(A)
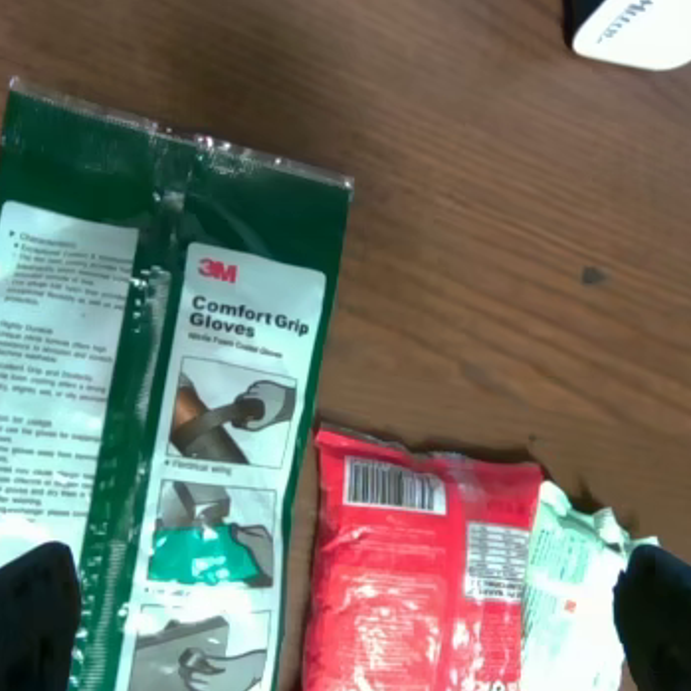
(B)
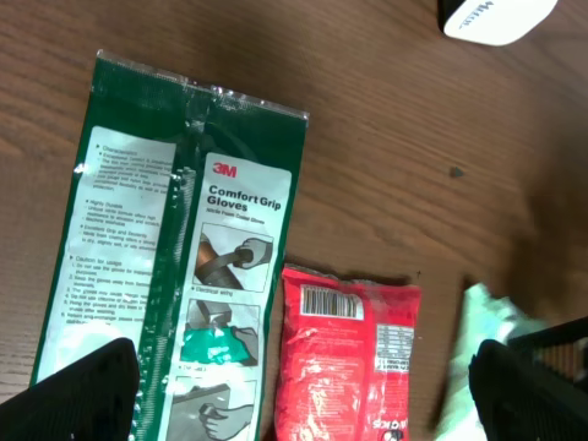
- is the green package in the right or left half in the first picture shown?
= left
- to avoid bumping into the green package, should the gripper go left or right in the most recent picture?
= right
